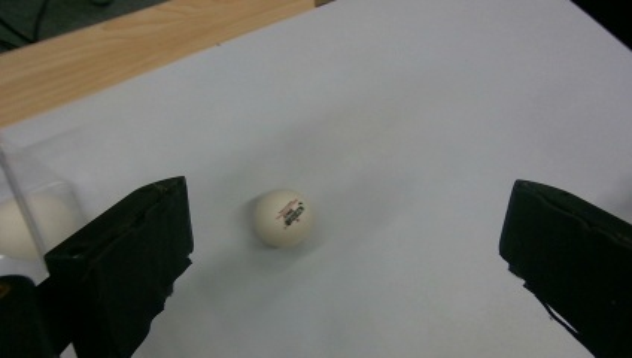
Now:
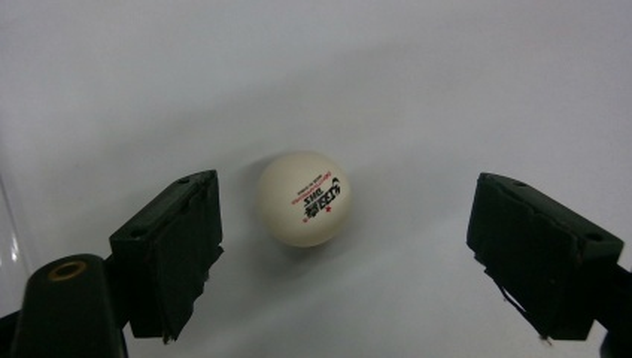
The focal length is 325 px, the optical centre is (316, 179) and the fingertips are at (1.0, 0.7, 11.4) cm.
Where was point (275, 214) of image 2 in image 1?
[265, 226]
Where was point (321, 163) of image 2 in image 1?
[291, 194]
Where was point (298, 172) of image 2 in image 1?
[278, 200]
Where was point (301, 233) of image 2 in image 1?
[282, 237]
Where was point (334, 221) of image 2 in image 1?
[303, 228]
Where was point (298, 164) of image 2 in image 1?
[278, 196]
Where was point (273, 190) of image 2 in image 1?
[264, 212]
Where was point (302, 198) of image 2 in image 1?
[282, 215]
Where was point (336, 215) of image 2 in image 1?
[303, 224]
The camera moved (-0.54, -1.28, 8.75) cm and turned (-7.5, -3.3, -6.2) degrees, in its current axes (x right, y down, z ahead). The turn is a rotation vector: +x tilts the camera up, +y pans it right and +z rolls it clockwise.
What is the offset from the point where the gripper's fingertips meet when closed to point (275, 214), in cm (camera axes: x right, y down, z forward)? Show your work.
Same point in image 1: (265, 226)
Lens distortion: small
Without the rotation = (265, 226) rotated by (7.5, 3.3, 6.2) degrees = (282, 178)
Parallax in y = 178 - 214 = -36 px
Pixels from centre = 178 - 179 = -1 px
Depth = (focal length * move down - pixels from centre * move ahead) / parallax = (325 * (-1.28) - (-1) * 8.75) / (-36) = (-416 - (-8.75)) / (-36) = -407.25 / (-36) = 11.3 cm
Right of the camera = (x - centre x) * depth / focal length = (275 - 316) * 11.3 / 325 = -1.4 cm
Down from the camera = (y - centre y) * depth / focal length = (214 - 179) * 11.3 / 325 = 1.2 cm
From the fingertips = (right, down, depth) - fingertips = (-1.4, 1.2, 11.3) - (1.0, 0.7, 11.4) = (-2.4, 0.5, -0.1) cm
Between the fingers? maybe
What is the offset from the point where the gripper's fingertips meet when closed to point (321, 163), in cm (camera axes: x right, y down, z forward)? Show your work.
Same point in image 1: (291, 194)
Lens distortion: small
Without the rotation = (291, 194) rotated by (7.5, 3.3, 6.2) degrees = (311, 150)
Parallax in y = 150 - 163 = -13 px
Pixels from centre = 150 - 179 = -29 px
Depth = (focal length * move down - pixels from centre * move ahead) / parallax = (325 * (-1.28) - (-29) * 8.75) / (-13) = (-416 - (-253.75)) / (-13) = -162.25 / (-13) = 12.5 cm
Right of the camera = (x - centre x) * depth / focal length = (321 - 316) * 12.5 / 325 = 0.2 cm
Down from the camera = (y - centre y) * depth / focal length = (163 - 179) * 12.5 / 325 = -0.6 cm
From the fingertips = (right, down, depth) - fingertips = (0.2, -0.6, 12.5) - (1.0, 0.7, 11.4) = (-0.8, -1.3, 1.1) cm
Between the fingers? no
